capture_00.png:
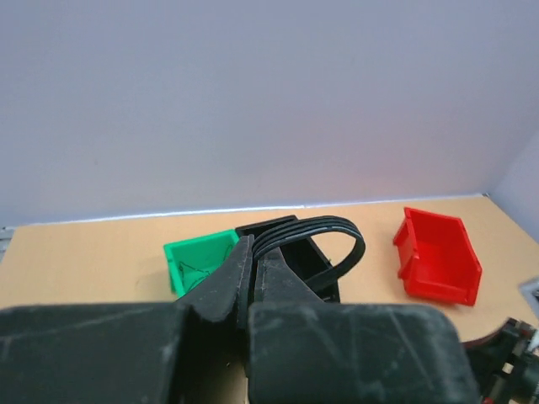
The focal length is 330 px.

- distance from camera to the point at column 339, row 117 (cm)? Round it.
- 63 centimeters.
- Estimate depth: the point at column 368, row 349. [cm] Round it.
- 3 centimeters.
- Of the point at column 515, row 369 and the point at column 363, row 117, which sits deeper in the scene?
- The point at column 363, row 117.
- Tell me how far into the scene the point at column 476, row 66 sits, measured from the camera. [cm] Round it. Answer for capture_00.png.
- 62 centimeters.
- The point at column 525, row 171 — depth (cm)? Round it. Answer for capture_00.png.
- 81 centimeters.
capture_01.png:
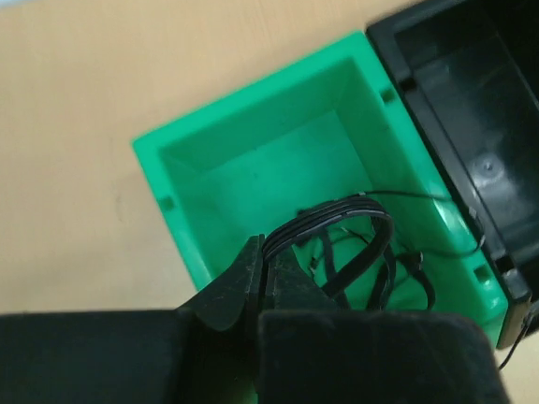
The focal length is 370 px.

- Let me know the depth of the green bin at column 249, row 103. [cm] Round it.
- 17 centimeters.
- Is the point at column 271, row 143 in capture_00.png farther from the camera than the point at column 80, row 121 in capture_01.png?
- Yes.
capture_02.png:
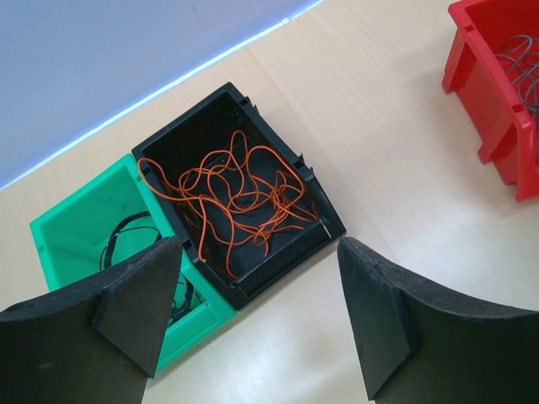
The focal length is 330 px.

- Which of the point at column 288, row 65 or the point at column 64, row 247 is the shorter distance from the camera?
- The point at column 64, row 247.
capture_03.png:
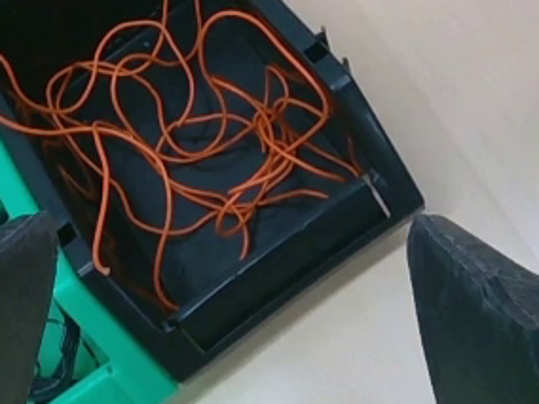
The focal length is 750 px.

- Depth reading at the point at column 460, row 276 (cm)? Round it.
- 11 centimeters.
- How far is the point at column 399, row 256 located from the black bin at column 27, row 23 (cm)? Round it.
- 19 centimeters.
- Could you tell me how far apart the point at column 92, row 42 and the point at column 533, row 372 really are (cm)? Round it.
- 31 centimeters.
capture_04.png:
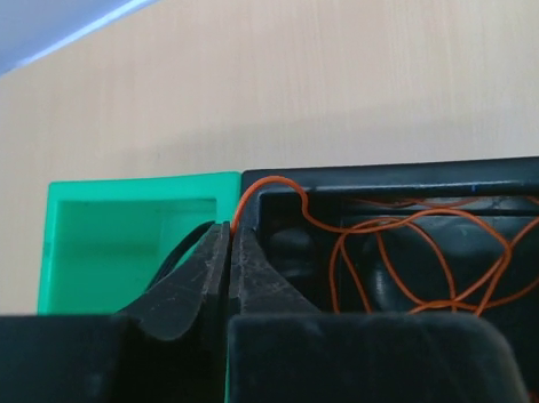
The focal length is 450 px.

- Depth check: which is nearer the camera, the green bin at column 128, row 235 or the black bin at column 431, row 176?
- The black bin.
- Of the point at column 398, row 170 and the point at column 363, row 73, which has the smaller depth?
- The point at column 398, row 170.
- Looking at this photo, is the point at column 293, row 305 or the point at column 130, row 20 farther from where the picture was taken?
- The point at column 130, row 20.
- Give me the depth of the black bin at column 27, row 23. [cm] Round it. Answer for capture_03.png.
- 33 centimeters.
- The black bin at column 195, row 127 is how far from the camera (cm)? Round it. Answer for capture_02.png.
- 33 centimeters.
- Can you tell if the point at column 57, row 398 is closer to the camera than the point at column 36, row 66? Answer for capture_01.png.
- Yes.
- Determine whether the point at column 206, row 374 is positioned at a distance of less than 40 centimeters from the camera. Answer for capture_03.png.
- Yes.
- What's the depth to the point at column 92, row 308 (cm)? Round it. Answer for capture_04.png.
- 23 centimeters.
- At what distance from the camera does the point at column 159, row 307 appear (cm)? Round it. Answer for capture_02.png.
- 12 centimeters.
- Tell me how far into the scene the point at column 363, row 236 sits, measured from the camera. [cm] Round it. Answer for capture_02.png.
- 31 centimeters.
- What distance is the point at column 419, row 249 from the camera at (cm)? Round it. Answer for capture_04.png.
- 20 centimeters.
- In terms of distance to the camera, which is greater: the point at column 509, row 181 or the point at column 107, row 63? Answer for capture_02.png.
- The point at column 107, row 63.
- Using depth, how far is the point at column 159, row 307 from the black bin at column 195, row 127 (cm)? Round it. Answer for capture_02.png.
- 24 centimeters.
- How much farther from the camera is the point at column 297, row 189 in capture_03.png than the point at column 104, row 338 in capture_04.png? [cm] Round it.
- 29 centimeters.
